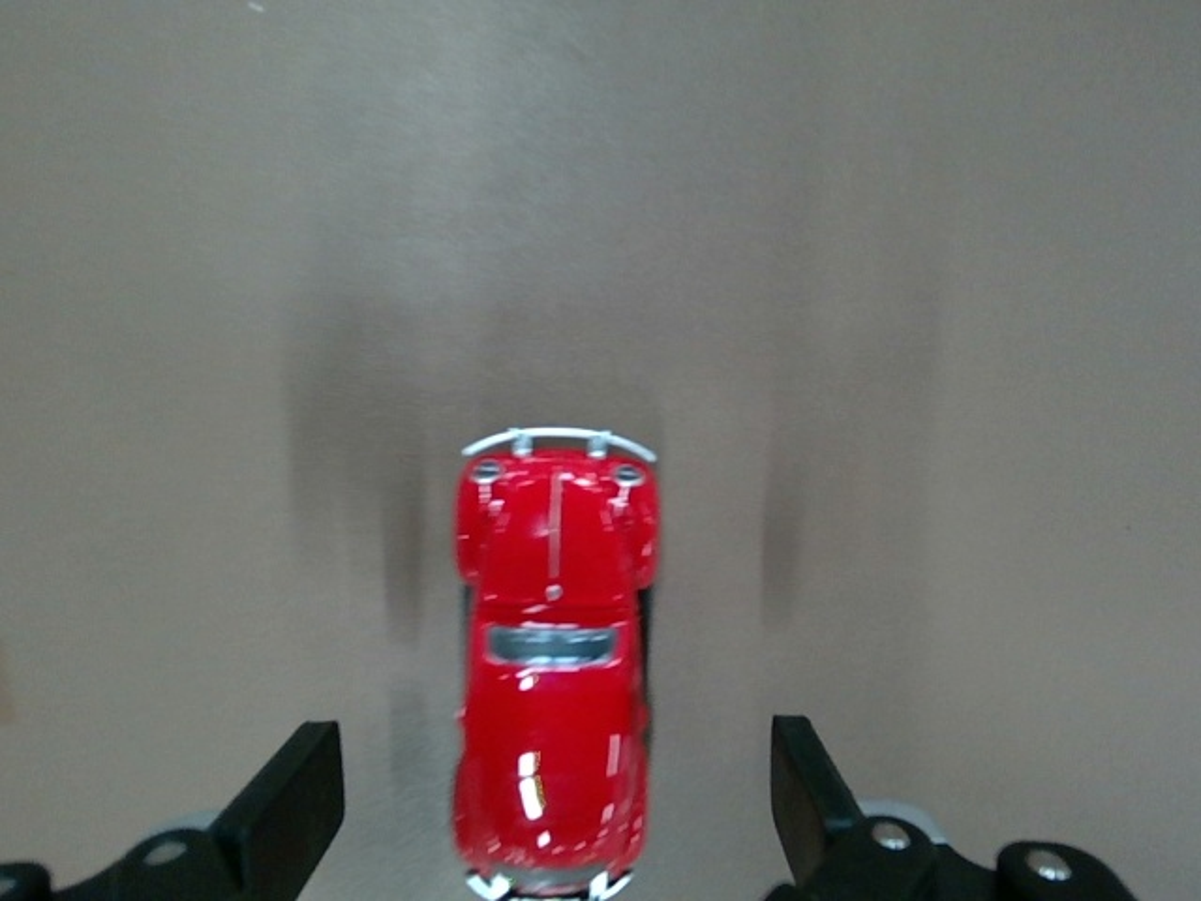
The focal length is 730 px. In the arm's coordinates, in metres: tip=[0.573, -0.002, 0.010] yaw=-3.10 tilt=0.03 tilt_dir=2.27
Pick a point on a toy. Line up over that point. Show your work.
Toy: at (554, 657)
Where the gripper would land: (560, 733)
Gap right in the image ≈ 0.000 m
Gap up in the image ≈ 0.023 m
Image right, in the arm's axes = (cos(yaw), sin(yaw)) = (cos(-3.10), sin(-3.10)) = (-0.999, -0.042)
Image up, in the arm's axes = (-sin(yaw), cos(yaw)) = (0.042, -0.999)
Move = gap right · image right + gap up · image up = 0.000 · (-0.999, -0.042) + 0.023 · (0.042, -0.999) = (0.001, -0.023) m
New position = tip + move = (0.573, -0.002) + (0.001, -0.023) = (0.574, -0.025) m
Length of the move = √(0.001² + (-0.023)²) = 0.023 m
Already lined up (within 0.02 m)? 0.023 ≥ 0.02, so no
